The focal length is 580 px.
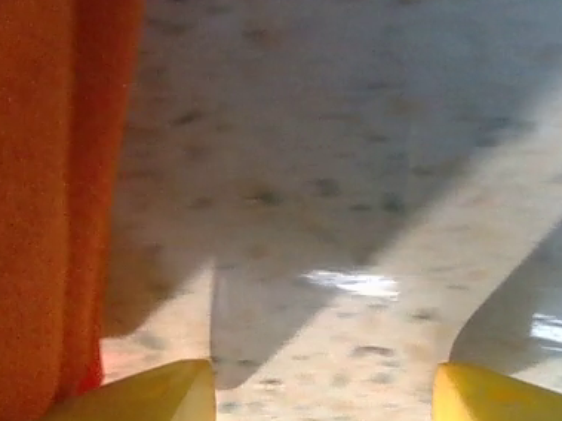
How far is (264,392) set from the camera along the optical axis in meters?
0.10

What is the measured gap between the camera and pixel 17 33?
6.4cm

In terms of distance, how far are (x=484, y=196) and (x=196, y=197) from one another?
0.128 feet

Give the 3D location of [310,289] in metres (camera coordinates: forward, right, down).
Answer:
(0.086, 0.005, 0.012)

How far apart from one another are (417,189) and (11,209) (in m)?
0.05

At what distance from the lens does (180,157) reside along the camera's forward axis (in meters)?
0.08

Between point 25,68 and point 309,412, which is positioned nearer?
point 25,68

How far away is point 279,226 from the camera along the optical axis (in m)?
0.08

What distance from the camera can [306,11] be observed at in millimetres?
67

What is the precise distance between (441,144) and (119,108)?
0.04 metres

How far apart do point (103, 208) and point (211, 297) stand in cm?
2.1

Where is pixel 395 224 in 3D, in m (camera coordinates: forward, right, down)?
(0.080, 0.016, 0.002)

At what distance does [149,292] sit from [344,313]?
30 mm

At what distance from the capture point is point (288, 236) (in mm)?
82

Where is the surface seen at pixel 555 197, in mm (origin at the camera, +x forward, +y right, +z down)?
(76, 37, -2)

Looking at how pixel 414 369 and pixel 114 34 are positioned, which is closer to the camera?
pixel 114 34

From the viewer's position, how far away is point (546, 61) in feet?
0.22

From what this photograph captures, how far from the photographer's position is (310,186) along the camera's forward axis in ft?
0.26

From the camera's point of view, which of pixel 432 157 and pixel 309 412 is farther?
pixel 309 412

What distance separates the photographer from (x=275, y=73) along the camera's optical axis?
7.1 centimetres
